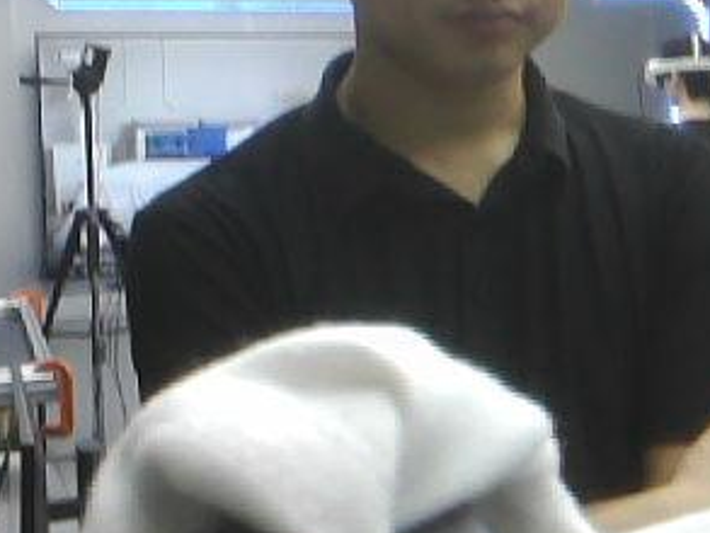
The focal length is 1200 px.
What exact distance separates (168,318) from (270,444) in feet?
1.983

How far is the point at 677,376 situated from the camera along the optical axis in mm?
778

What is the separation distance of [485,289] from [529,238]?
0.139 feet

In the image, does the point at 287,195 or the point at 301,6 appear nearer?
the point at 287,195

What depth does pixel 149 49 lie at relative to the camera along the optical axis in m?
4.790

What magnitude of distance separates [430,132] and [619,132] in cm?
14.4

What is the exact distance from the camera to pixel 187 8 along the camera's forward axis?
4.854 m

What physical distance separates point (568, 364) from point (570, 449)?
0.175ft

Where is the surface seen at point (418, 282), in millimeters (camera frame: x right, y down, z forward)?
(38, 9, 715)

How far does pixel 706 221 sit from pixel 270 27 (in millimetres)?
4313

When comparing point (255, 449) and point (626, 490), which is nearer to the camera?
point (255, 449)

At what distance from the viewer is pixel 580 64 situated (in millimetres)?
5518

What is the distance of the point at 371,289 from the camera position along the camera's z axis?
708 millimetres

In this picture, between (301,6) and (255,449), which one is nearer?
(255,449)

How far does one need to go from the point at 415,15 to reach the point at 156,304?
225mm

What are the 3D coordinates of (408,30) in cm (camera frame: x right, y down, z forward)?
(3.0, -13.2, 66.1)

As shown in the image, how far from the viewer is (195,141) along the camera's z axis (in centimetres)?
464.6

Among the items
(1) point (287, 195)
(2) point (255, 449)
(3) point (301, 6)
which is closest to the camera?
(2) point (255, 449)

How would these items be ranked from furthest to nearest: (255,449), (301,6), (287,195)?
1. (301,6)
2. (287,195)
3. (255,449)

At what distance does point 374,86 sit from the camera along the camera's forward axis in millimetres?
715

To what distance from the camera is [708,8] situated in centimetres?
570.9

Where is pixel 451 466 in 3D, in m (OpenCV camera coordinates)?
(0.008, 0.017, 0.106)

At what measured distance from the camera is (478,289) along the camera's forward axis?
727 mm
